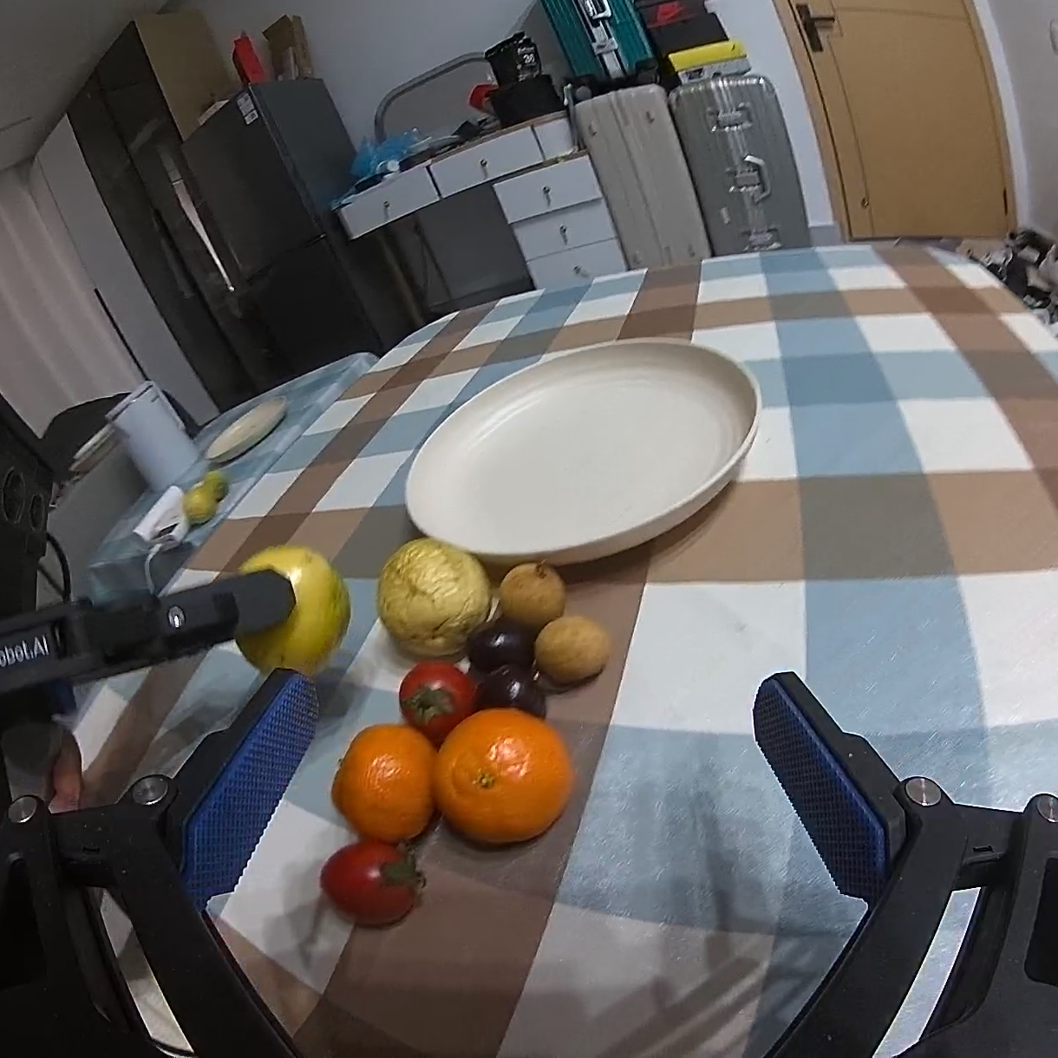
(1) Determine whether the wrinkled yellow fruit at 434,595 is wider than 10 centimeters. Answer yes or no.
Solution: no
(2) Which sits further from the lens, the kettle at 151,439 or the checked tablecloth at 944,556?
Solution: The kettle sits farther back.
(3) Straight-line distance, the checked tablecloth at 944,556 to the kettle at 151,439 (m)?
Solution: My estimate is 1.357 meters.
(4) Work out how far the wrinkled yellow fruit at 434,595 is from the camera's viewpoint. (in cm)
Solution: Roughly 20.7 centimeters.
